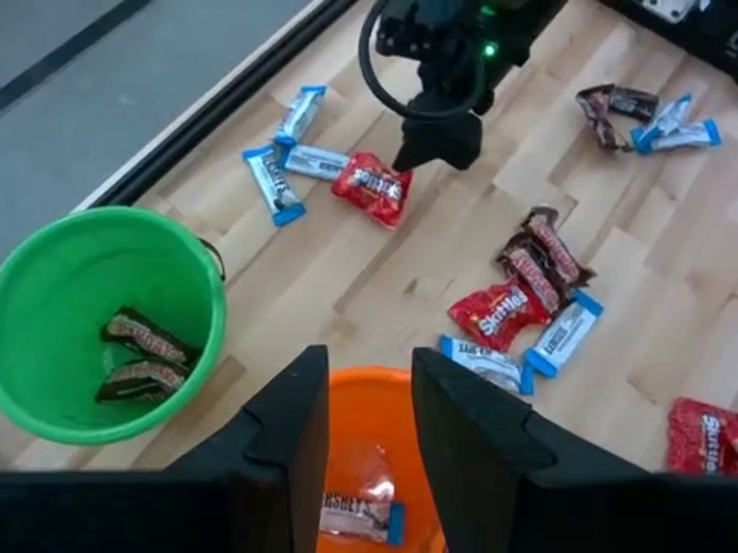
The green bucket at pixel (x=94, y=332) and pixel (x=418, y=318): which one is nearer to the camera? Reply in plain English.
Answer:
the green bucket at pixel (x=94, y=332)
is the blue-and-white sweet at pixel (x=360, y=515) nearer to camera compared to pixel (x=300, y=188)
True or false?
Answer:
true
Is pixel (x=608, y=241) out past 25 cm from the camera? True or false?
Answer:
true
